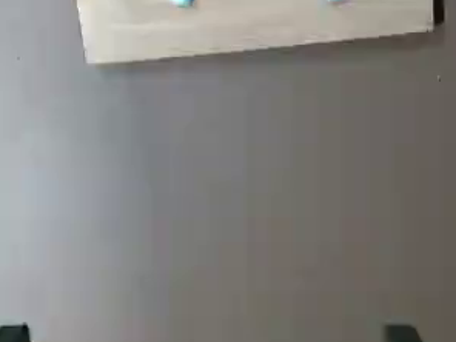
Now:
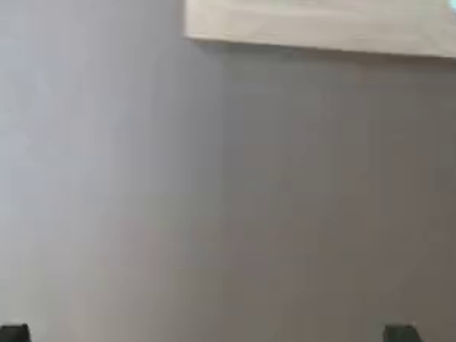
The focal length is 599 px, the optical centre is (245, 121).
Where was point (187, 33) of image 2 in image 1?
[89, 61]
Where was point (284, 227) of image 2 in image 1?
[215, 226]
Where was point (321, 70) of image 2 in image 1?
[218, 73]
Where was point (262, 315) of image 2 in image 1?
[213, 313]
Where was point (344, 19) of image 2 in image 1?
[227, 23]
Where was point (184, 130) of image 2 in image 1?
[105, 150]
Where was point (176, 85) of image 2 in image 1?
[90, 110]
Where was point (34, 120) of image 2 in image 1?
out of view
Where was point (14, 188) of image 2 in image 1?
out of view
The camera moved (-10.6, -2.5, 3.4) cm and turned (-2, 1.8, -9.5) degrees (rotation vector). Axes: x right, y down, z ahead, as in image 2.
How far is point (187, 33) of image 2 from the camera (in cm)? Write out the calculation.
Same point in image 1: (89, 61)
Lens distortion: small
Corrected for the turn = (89, 61) rotated by (2, -1.8, 9.5) degrees = (82, 12)
Shift in x = 82 − 187 = -105 px
Pixels from centre = 82 − 245 = -163 px
Depth = (focal length × move right − pixels from centre × move ahead) / shift = (599 × (-10.6) − (-163) × 3.4) / (-105) = (-6349.4 − (-554.2)) / (-105) = -5795.2 / (-105) = 55.2 cm
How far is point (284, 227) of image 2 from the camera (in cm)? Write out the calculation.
Same point in image 1: (215, 226)
Lens distortion: small
Corrected for the turn = (215, 226) rotated by (2, -1.8, 9.5) degrees = (181, 197)
Shift in x = 181 − 284 = -103 px
Pixels from centre = 181 − 245 = -64 px
Depth = (focal length × move right − pixels from centre × move ahead) / shift = (599 × (-10.6) − (-64) × 3.4) / (-103) = (-6349.4 − (-217.6)) / (-103) = -6131.8 / (-103) = 59.5 cm
